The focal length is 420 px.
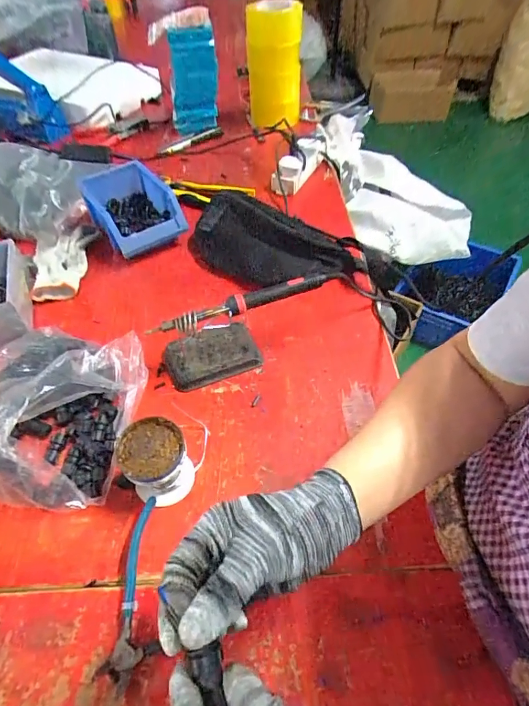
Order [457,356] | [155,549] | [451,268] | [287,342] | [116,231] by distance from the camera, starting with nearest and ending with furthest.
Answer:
[457,356] < [155,549] < [287,342] < [116,231] < [451,268]

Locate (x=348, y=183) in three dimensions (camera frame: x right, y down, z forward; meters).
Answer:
(0.192, -0.387, 0.966)

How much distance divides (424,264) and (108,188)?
3.474 ft

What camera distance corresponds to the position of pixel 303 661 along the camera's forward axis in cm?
35.0

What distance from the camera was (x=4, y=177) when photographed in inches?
29.38

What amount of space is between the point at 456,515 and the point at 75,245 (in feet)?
2.180

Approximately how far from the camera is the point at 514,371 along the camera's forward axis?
329 millimetres

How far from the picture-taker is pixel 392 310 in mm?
623

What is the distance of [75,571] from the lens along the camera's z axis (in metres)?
0.399

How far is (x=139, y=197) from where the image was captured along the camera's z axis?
0.760 meters

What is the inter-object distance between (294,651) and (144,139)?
1023 mm

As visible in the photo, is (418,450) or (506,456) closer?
(418,450)

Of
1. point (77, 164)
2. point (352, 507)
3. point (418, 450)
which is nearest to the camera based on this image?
point (352, 507)

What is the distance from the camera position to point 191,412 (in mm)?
516

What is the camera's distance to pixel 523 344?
12.09 inches

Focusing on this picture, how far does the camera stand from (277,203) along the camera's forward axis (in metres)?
0.822

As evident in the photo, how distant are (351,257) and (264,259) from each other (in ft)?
0.464

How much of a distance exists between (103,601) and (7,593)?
93 millimetres

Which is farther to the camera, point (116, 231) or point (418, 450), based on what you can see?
point (116, 231)

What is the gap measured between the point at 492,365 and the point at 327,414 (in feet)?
0.706

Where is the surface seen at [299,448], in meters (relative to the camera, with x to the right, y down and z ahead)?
(0.040, 0.112, 0.488)

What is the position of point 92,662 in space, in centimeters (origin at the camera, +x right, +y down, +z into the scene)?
(-14.6, 26.2, 34.8)
